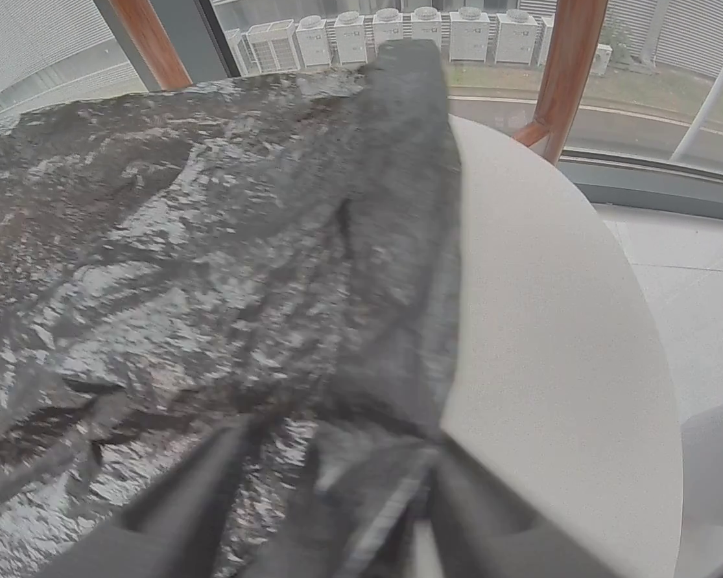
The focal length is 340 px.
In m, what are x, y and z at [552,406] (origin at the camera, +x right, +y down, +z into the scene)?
(0.060, 0.037, 0.098)

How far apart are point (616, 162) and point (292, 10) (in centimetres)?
68.9

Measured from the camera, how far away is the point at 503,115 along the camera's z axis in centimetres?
55.4

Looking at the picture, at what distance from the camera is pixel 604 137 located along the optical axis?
0.552 meters

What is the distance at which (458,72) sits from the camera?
1.589 ft

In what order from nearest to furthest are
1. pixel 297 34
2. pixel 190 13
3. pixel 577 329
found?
1. pixel 577 329
2. pixel 190 13
3. pixel 297 34

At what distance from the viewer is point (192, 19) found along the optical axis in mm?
367

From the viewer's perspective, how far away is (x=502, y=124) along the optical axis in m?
0.573

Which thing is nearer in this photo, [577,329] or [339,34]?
[577,329]

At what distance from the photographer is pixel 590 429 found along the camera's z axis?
0.095 meters

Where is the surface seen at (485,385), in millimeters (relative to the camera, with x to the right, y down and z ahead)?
(38, 30, 100)

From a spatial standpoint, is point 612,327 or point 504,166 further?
point 504,166

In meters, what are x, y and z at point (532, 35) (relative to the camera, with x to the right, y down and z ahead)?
(0.272, -0.370, 0.402)

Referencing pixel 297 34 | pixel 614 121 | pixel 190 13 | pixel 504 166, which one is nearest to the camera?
pixel 504 166

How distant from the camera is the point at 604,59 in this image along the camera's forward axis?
411 mm

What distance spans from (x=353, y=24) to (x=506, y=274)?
0.497 metres

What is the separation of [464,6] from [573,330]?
498mm

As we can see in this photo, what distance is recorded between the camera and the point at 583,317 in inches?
4.40

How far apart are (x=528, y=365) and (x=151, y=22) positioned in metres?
0.296

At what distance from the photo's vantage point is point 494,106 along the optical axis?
1.767 ft

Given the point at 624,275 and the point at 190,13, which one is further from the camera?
the point at 190,13

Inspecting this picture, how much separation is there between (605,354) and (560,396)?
26mm

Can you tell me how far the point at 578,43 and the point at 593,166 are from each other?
23.77 inches
